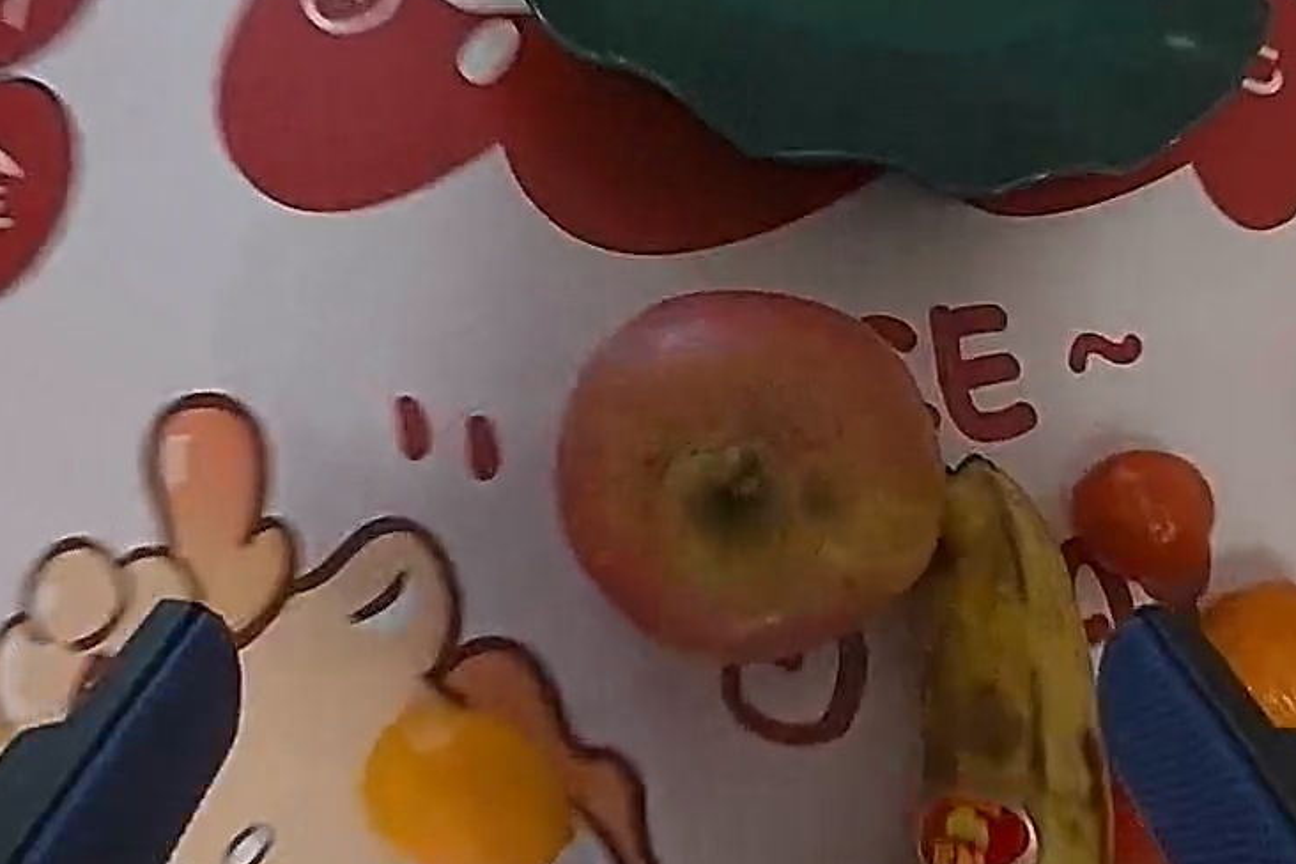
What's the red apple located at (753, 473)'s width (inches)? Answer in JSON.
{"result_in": 2.5}
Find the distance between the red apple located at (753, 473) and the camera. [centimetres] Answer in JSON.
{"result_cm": 16.3}
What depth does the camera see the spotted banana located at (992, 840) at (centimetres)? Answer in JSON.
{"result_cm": 15.9}
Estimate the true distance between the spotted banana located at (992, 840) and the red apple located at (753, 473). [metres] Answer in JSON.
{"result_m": 0.075}
